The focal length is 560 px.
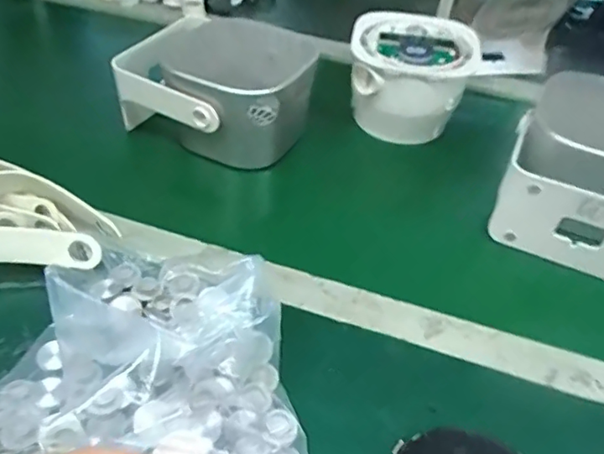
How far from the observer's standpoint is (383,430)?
0.378 meters

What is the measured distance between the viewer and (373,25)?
2.117 feet

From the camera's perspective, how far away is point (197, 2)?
843mm

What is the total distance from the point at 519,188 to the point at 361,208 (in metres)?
0.251

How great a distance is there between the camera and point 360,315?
1.477 ft

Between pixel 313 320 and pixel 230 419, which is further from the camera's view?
pixel 313 320

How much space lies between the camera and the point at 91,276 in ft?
1.461

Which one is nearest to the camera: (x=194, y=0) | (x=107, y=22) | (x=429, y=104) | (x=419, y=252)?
(x=429, y=104)

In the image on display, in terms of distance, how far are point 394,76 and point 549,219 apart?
210mm

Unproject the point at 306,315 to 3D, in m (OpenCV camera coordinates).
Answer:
(0.004, 0.071, 0.443)

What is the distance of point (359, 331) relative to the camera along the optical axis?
438 mm

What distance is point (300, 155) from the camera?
0.638 m

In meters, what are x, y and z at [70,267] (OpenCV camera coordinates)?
(-0.188, 0.033, 0.444)

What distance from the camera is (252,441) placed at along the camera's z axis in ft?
1.127

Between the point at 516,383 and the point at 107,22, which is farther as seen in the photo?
the point at 107,22

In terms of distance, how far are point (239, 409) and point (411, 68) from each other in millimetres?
395

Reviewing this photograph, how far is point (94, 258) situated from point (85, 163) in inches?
40.40

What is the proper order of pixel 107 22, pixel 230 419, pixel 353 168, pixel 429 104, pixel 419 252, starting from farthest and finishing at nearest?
1. pixel 107 22
2. pixel 419 252
3. pixel 353 168
4. pixel 429 104
5. pixel 230 419

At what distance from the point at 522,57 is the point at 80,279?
0.692 meters

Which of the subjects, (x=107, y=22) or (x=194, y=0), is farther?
(x=107, y=22)

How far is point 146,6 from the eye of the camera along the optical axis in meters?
0.893

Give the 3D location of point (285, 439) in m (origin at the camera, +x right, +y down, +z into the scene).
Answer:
(-0.011, 0.138, 0.356)

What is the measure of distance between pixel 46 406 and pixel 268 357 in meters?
0.155
